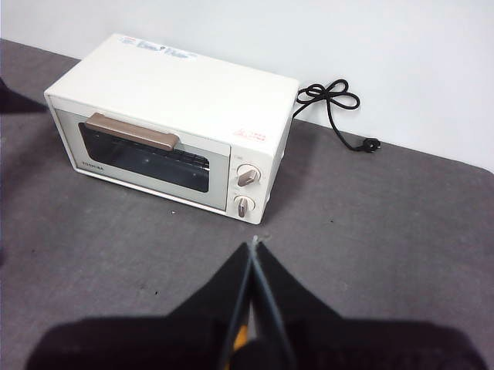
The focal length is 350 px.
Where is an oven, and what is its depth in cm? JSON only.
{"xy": [186, 85], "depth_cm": 57.8}
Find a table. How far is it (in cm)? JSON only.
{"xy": [371, 223], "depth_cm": 69.3}
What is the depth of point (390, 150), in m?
0.85
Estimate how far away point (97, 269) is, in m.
0.56
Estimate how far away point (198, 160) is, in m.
0.55
